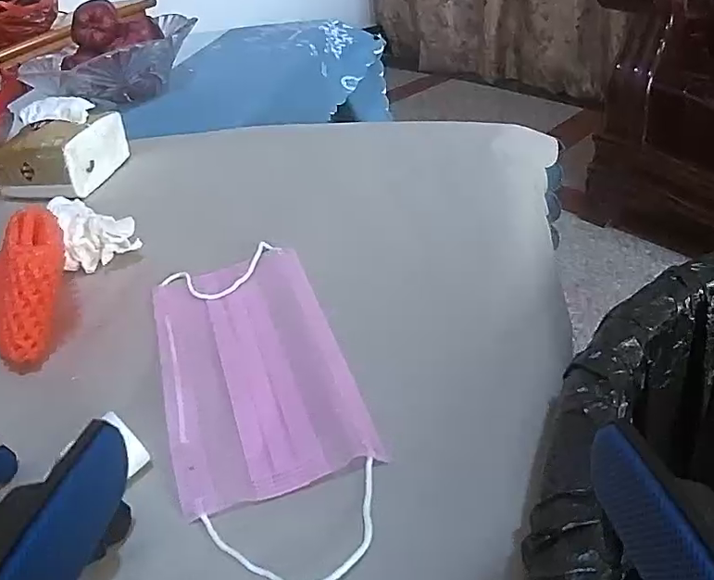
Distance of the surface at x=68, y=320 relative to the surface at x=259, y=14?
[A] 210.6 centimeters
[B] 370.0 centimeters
A
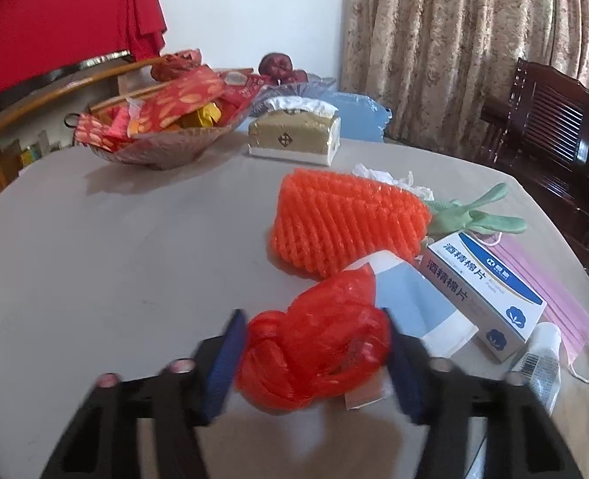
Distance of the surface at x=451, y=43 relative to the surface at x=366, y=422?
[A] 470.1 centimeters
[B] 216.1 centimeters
B
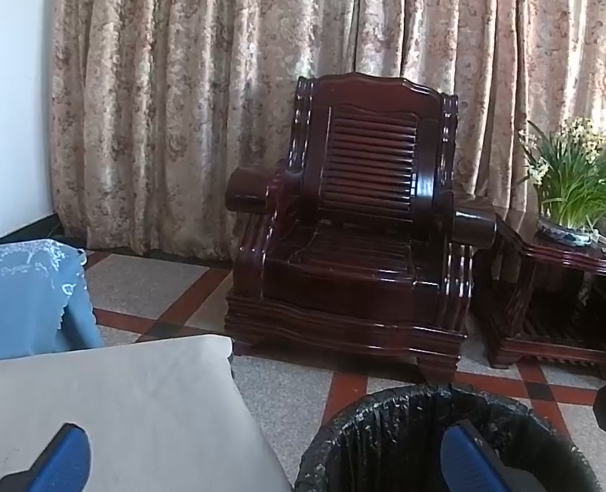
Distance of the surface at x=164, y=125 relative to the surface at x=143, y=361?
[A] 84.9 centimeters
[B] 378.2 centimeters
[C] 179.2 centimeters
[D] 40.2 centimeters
C
